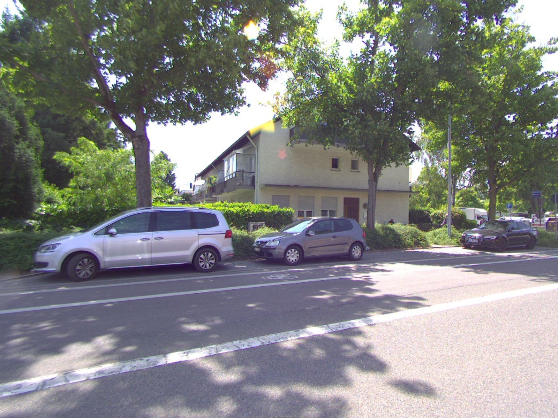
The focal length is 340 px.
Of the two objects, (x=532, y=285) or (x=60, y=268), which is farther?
(x=60, y=268)

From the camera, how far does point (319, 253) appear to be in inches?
443

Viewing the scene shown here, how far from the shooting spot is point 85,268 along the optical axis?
8.16 m

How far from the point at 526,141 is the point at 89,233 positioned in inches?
840

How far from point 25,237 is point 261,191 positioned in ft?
46.0

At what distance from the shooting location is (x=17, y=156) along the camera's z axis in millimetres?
12644

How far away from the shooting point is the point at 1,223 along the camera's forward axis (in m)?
12.5

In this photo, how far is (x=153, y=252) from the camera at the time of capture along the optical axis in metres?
8.73

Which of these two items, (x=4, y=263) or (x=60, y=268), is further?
(x=4, y=263)

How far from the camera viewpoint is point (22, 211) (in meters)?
13.5

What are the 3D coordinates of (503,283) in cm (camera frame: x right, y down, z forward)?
(477, 151, 711)

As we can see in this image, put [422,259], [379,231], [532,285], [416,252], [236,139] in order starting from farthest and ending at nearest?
1. [236,139]
2. [379,231]
3. [416,252]
4. [422,259]
5. [532,285]

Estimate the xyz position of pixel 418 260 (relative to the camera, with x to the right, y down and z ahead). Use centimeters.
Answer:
(470, 165, 1137)

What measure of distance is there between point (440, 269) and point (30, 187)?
14.9 m

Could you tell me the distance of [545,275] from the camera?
8034 mm

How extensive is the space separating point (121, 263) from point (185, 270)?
5.17ft

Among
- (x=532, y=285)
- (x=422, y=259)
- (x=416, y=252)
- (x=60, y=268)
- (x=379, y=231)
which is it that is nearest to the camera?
(x=532, y=285)

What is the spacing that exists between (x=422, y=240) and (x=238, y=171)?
12.4 m

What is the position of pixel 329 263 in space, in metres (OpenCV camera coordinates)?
(1.56, 1.62, 10.55)

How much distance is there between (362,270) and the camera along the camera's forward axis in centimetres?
920

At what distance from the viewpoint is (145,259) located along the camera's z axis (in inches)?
341

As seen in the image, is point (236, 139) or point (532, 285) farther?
point (236, 139)

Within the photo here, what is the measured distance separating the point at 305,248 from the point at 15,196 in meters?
11.4
